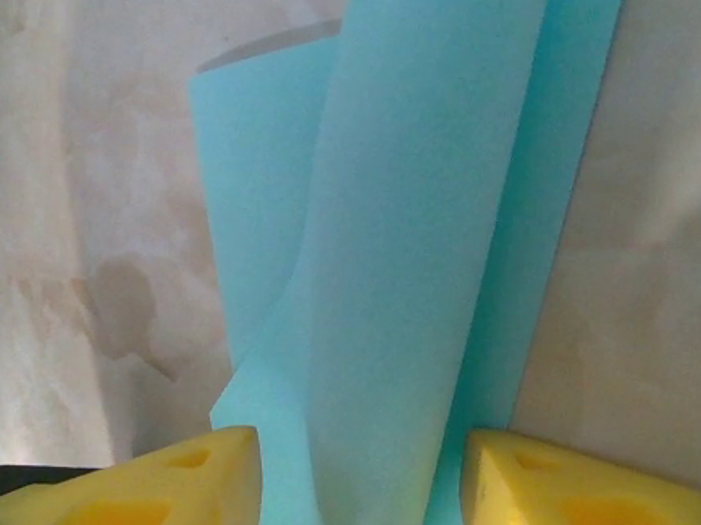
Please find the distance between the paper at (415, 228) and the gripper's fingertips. 3.8cm
